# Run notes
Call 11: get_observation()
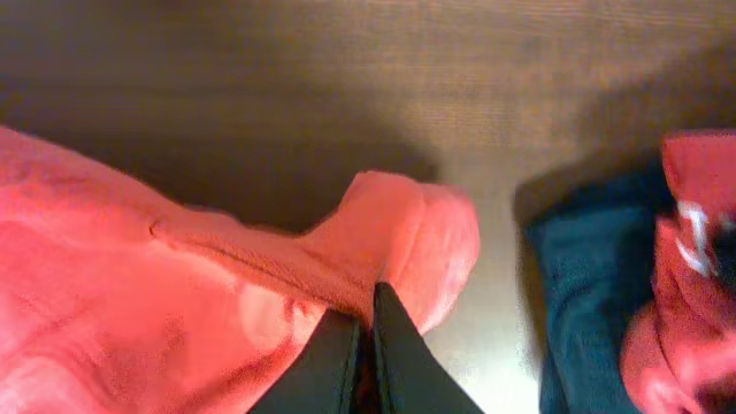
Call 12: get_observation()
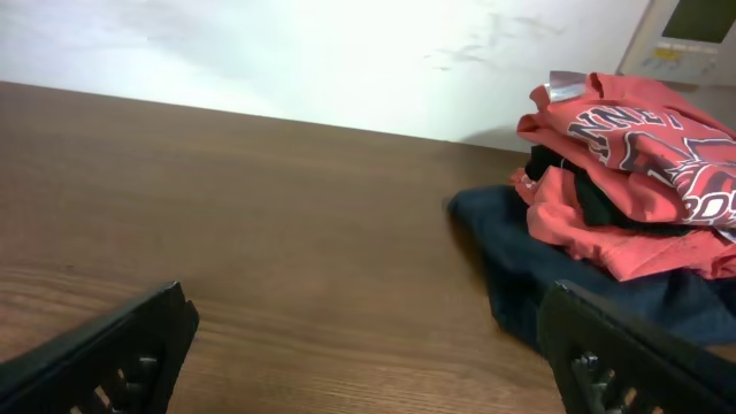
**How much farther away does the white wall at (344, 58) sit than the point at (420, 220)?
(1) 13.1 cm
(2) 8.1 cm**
(1) 13.1 cm

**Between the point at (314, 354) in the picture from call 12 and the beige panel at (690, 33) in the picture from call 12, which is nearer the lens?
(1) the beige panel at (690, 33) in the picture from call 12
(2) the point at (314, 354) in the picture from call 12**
(2) the point at (314, 354) in the picture from call 12

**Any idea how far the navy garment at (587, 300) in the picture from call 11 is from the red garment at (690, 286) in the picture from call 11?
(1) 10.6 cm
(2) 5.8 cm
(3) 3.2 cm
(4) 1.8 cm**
(2) 5.8 cm

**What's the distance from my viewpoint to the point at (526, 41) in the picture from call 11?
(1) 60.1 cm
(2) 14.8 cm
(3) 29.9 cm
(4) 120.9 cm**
(3) 29.9 cm

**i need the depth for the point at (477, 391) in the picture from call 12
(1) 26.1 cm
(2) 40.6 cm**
(1) 26.1 cm

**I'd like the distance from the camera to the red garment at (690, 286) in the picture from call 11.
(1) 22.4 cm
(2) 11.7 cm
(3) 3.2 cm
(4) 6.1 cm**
(1) 22.4 cm

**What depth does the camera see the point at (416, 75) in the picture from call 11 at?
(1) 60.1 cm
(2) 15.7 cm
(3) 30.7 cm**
(3) 30.7 cm

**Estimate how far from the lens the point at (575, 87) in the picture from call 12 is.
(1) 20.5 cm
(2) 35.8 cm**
(2) 35.8 cm

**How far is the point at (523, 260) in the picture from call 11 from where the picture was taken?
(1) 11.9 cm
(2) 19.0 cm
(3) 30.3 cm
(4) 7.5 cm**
(3) 30.3 cm

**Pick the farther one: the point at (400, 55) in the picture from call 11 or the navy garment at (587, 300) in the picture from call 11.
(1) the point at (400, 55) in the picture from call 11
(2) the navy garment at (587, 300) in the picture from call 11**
(1) the point at (400, 55) in the picture from call 11

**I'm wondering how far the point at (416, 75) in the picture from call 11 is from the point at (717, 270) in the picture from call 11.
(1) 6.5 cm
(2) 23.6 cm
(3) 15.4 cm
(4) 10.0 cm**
(2) 23.6 cm

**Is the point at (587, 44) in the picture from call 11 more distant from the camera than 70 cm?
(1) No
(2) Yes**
(1) No

